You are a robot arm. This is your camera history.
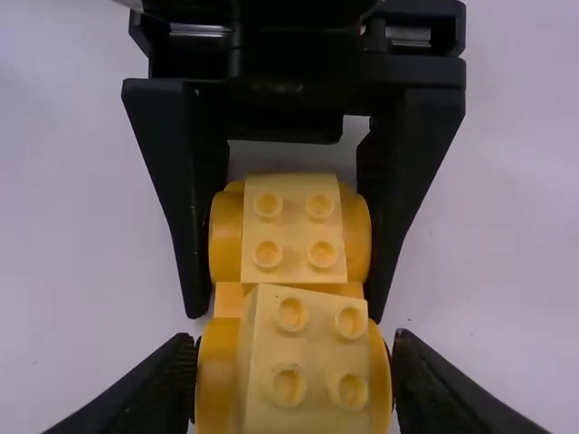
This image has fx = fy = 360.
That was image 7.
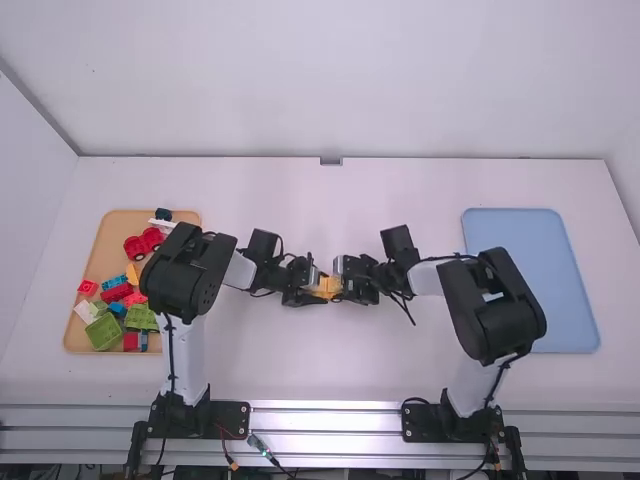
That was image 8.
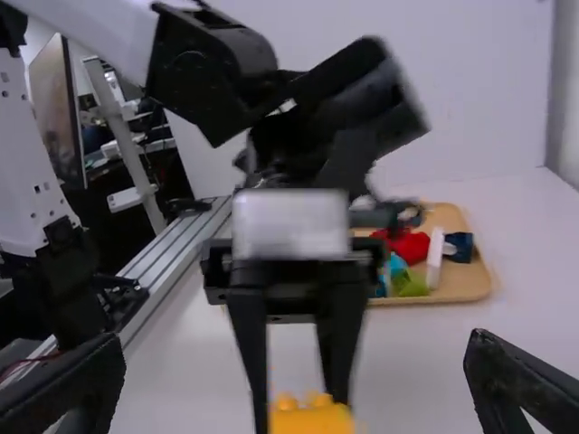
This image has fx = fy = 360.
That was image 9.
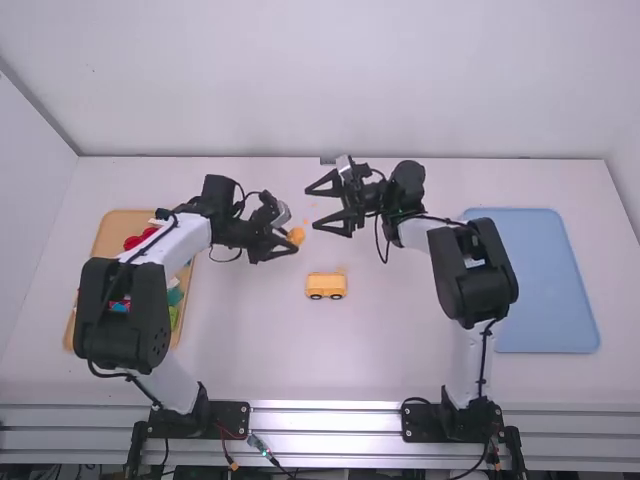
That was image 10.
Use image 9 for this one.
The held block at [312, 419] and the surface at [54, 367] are 0.099 m apart.
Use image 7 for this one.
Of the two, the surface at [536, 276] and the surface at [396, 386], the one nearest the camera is the surface at [396, 386].
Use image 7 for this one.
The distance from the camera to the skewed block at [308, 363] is 0.089 m.
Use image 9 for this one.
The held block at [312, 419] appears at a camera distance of 0.137 m.
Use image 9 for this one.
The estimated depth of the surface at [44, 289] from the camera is 0.388 m.
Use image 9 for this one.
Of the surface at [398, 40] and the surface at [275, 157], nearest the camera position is the surface at [275, 157].
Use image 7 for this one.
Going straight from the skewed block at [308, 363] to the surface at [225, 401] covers 0.027 m.
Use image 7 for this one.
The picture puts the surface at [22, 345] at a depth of 0.127 m.
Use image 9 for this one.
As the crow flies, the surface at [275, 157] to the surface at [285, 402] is 0.136 m.
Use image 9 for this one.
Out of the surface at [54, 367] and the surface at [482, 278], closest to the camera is the surface at [54, 367].
